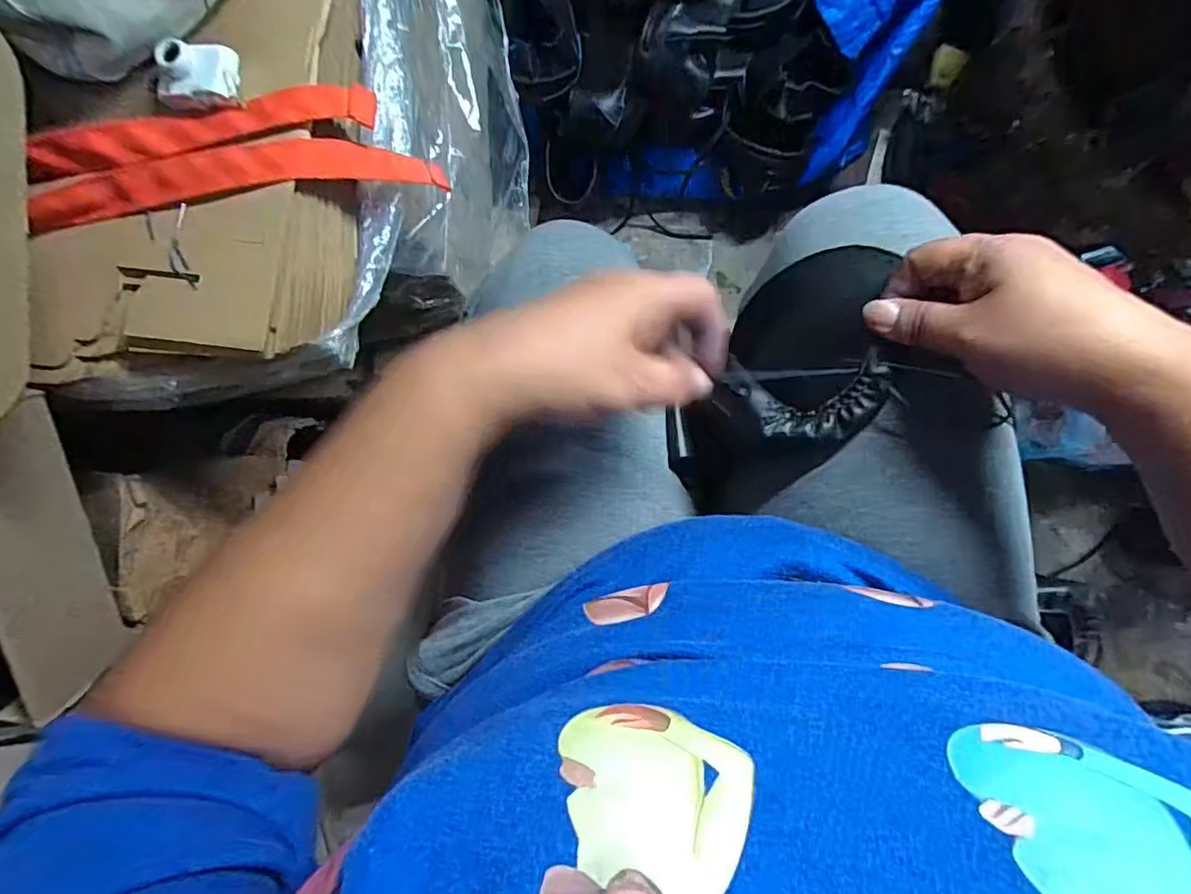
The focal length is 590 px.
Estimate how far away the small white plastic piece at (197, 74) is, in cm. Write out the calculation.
Edges: (156, 76), (240, 76)
Real size ≈ 4.7 cm
Size in the image = 240 − 156 = 84 px
Distance = focal length × real size / size in the image = 590 × 4.7 / 84 = 33.0 cm
